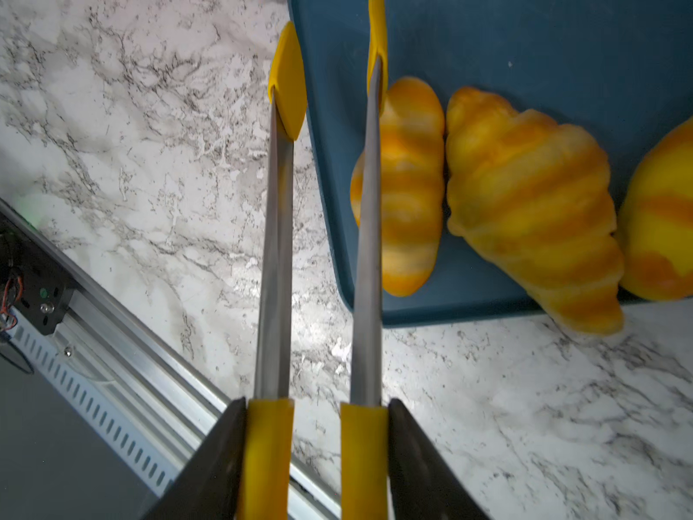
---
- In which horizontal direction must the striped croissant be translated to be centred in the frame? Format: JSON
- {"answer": "left"}
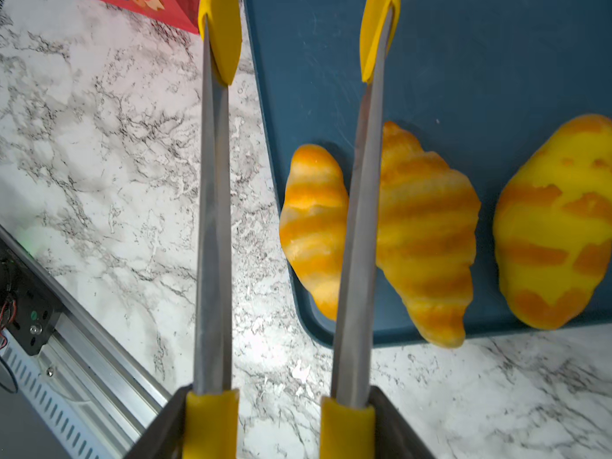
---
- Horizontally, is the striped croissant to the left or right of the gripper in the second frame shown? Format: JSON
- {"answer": "right"}
